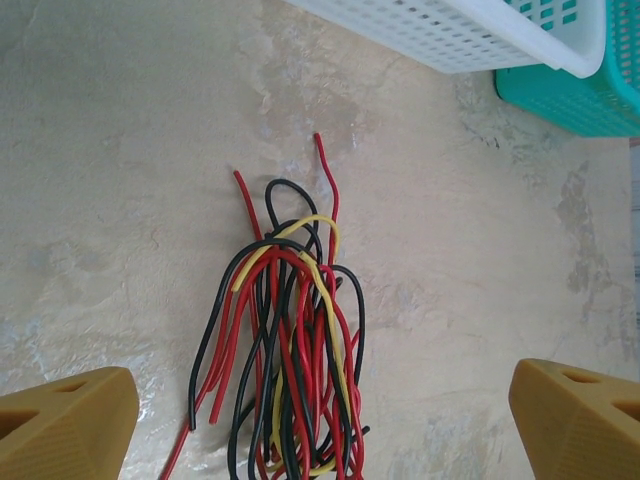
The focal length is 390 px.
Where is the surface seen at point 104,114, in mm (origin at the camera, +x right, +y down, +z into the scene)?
(-101, -59, 184)

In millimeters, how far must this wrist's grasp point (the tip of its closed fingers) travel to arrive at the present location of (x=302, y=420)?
97

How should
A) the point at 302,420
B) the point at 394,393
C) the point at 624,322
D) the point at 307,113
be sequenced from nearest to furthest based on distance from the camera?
the point at 302,420, the point at 307,113, the point at 394,393, the point at 624,322

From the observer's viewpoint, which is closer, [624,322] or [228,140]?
[228,140]

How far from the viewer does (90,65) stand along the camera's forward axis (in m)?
0.182

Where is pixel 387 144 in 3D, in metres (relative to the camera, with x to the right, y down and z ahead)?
(0.053, -0.069, 0.291)

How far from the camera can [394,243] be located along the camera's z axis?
0.290 metres

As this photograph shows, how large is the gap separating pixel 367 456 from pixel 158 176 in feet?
0.737

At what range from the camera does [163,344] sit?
19.4 cm

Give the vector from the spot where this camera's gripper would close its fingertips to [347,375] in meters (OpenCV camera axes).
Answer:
(0.015, 0.037, 0.106)

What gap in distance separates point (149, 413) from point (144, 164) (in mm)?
122

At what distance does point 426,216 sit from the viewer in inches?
12.28

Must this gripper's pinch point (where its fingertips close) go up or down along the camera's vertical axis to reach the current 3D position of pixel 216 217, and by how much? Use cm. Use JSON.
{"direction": "up", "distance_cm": 4.5}

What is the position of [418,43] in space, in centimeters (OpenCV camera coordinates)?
(7.1, -13.3, 26.6)

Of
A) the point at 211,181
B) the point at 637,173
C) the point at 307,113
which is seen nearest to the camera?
the point at 211,181

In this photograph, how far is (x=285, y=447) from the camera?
0.182 meters

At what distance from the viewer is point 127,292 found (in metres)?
0.186

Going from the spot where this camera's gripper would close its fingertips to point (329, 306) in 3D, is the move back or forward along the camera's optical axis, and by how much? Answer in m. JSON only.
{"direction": "forward", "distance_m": 0.092}

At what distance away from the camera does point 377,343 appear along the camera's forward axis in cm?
27.5

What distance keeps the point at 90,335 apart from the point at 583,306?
52.0 cm

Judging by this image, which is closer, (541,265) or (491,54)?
(491,54)

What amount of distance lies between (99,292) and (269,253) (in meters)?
0.081

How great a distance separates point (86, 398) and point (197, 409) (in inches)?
5.40

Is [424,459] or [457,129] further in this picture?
[457,129]

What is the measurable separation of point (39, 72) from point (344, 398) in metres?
0.204

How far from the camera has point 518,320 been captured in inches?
15.07

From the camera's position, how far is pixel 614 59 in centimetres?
27.7
